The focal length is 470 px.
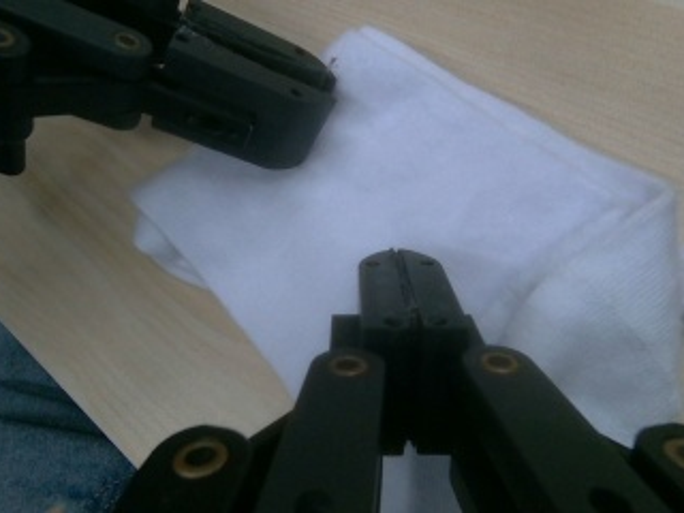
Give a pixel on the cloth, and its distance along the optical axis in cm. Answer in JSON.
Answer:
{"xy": [499, 193], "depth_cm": 12.6}

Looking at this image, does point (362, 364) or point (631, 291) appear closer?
point (362, 364)

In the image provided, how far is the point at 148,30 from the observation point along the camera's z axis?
0.394 feet

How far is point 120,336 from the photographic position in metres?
0.163

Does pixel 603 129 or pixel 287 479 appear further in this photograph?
pixel 603 129

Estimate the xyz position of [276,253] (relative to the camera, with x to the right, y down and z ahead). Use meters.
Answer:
(-0.020, -0.001, 0.146)

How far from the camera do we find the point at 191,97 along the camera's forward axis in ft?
0.358

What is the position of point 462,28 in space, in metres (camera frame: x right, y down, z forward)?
(0.037, -0.069, 0.140)

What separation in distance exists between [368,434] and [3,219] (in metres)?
0.202

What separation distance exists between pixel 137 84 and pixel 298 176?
5.5 centimetres

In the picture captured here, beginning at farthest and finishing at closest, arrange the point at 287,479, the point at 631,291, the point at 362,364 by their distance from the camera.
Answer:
the point at 631,291 → the point at 362,364 → the point at 287,479

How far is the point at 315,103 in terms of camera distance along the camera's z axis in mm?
117

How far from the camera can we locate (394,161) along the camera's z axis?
137 mm

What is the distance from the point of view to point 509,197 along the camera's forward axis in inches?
4.90

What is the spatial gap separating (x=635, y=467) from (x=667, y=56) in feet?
0.372

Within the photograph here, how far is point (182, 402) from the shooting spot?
5.91 inches

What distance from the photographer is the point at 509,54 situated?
0.133 meters

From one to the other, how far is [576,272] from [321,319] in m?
0.068
